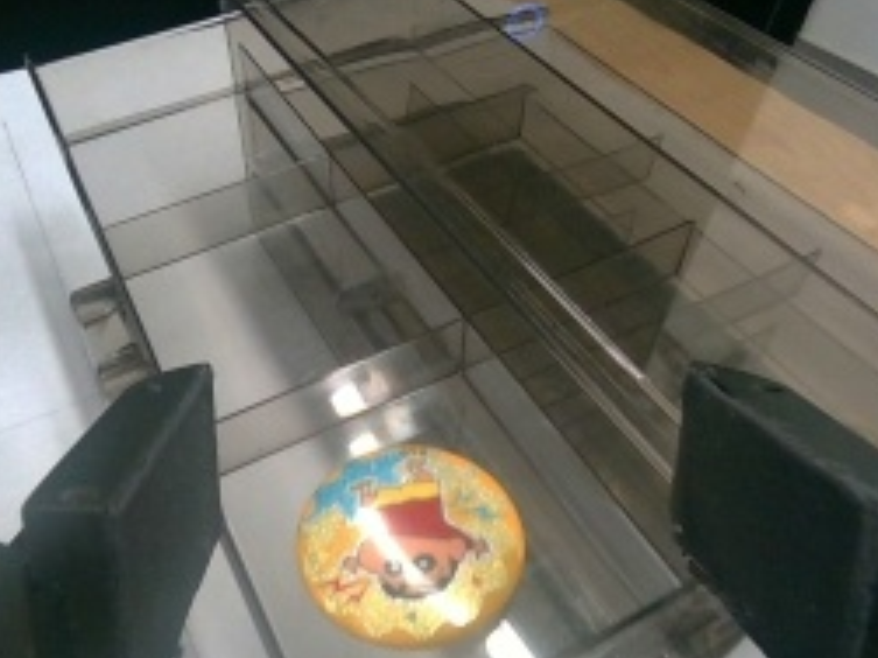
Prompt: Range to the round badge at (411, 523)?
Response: It's 146 millimetres away.

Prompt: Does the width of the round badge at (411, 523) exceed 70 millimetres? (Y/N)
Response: N

